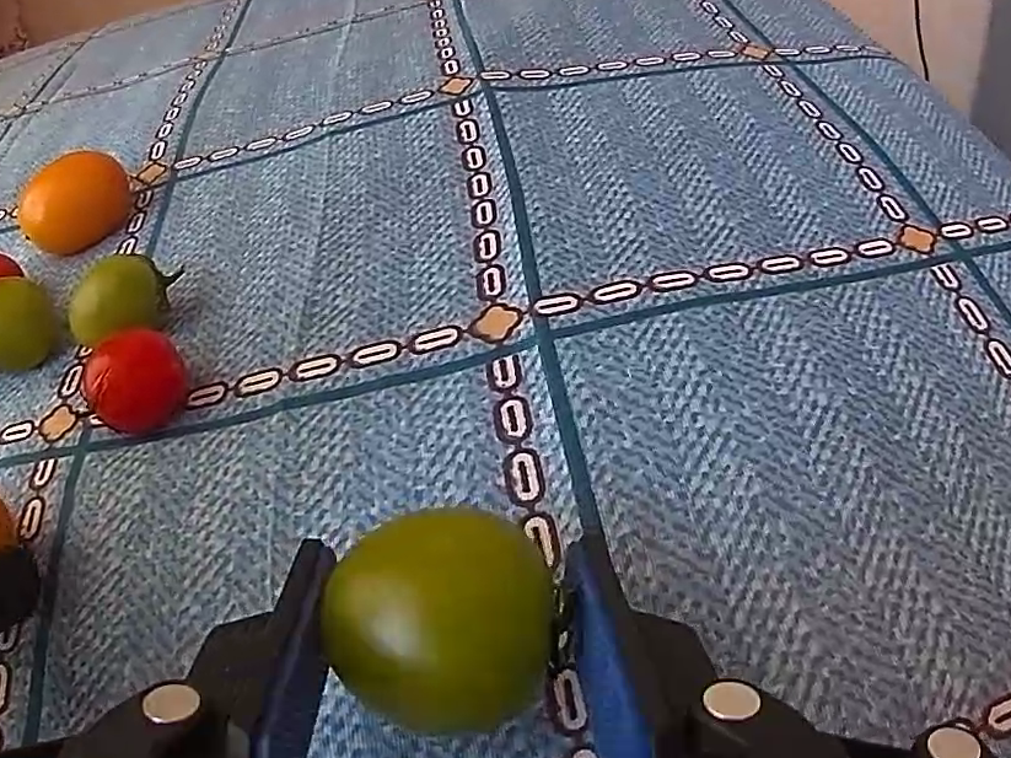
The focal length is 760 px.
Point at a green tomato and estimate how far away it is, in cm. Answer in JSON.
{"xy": [441, 619], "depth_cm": 9.5}
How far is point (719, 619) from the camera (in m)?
0.12
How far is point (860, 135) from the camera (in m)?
0.23
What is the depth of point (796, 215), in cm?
20.3
